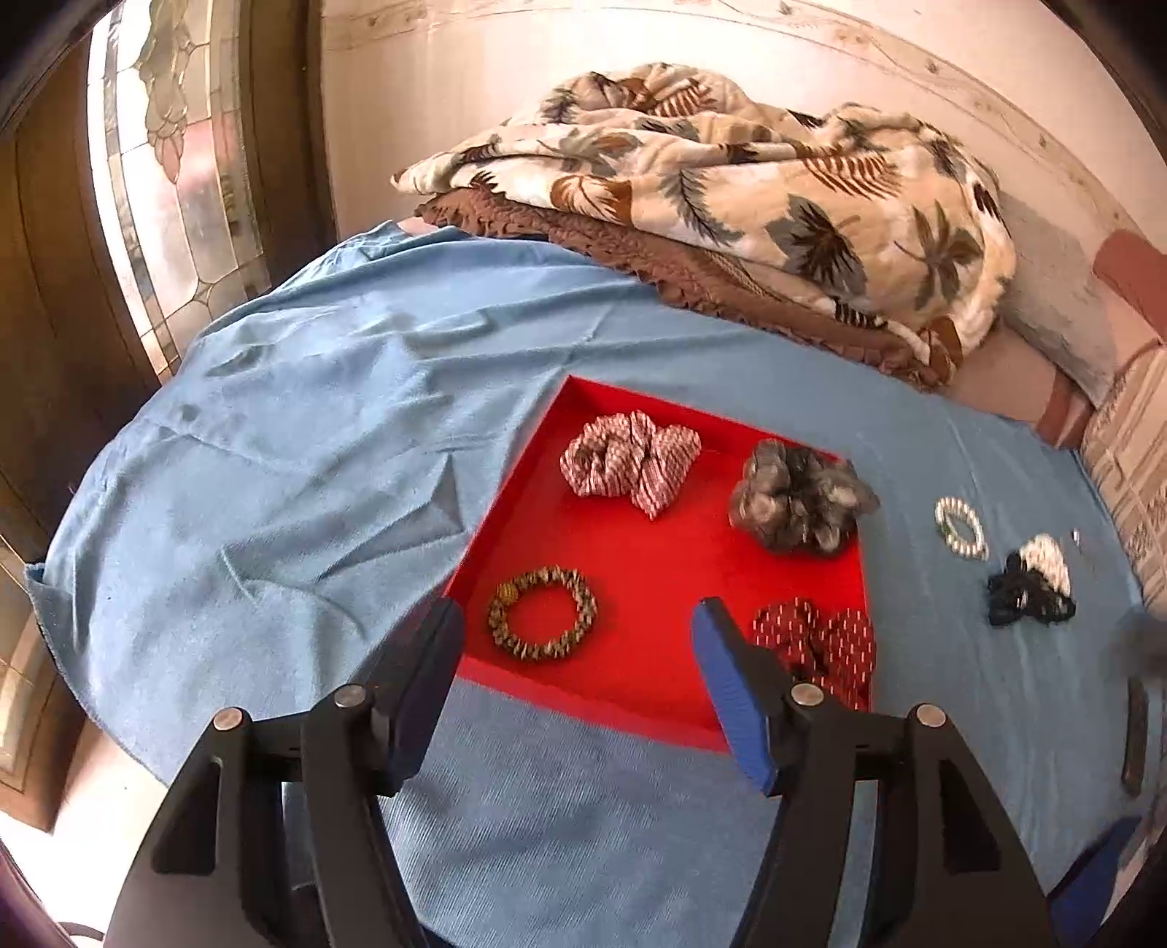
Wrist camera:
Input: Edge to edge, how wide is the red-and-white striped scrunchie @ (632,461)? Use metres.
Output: 0.083 meters
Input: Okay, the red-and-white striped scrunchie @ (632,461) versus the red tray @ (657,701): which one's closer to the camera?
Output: the red tray
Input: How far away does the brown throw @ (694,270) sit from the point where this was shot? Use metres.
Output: 0.518 meters
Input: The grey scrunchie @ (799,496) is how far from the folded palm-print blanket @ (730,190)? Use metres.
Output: 0.413 meters
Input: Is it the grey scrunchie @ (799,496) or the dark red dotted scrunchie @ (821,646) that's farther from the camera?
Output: the grey scrunchie
